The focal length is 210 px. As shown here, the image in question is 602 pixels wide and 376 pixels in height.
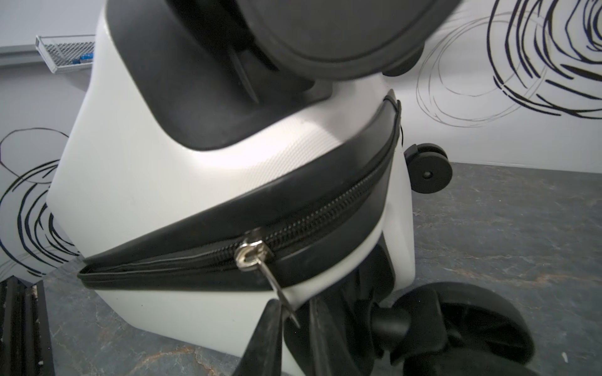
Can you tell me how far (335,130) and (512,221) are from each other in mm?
414

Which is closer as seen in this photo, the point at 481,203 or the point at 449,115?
the point at 481,203

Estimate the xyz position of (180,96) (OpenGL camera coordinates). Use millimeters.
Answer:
(-47, 35, -86)

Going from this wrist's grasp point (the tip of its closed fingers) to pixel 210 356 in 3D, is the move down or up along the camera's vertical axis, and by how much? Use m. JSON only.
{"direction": "down", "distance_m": 0.140}

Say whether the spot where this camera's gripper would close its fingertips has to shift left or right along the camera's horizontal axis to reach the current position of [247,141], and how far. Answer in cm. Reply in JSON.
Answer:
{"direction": "left", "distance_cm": 2.0}

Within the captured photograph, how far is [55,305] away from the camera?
0.37 m

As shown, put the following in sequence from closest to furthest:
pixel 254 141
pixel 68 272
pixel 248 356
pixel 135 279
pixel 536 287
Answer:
1. pixel 248 356
2. pixel 254 141
3. pixel 135 279
4. pixel 536 287
5. pixel 68 272

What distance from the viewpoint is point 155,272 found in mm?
129

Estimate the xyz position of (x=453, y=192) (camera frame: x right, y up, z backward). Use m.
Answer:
(0.314, -0.010, -0.416)

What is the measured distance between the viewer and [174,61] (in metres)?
0.08

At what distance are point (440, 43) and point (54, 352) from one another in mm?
831

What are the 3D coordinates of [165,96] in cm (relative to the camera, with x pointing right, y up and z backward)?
(-5.4, 3.6, -8.8)

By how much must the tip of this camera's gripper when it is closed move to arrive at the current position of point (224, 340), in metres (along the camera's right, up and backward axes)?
(-0.054, -0.056, -0.063)

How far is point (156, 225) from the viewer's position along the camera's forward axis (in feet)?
0.39

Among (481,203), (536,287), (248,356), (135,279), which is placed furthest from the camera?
(481,203)

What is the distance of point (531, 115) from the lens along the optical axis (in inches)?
15.92

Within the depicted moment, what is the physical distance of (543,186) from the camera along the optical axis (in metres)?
0.38

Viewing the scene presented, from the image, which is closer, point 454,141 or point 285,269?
point 285,269

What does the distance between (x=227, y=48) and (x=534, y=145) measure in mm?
607

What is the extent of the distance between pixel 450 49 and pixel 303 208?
54.6cm

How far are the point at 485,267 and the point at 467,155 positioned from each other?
0.31 metres

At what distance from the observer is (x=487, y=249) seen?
11.79 inches

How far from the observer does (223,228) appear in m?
0.10

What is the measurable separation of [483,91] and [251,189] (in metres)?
0.56

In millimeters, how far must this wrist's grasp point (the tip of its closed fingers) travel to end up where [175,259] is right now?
71

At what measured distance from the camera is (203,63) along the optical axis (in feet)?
0.27

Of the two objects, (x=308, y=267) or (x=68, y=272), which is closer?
(x=308, y=267)
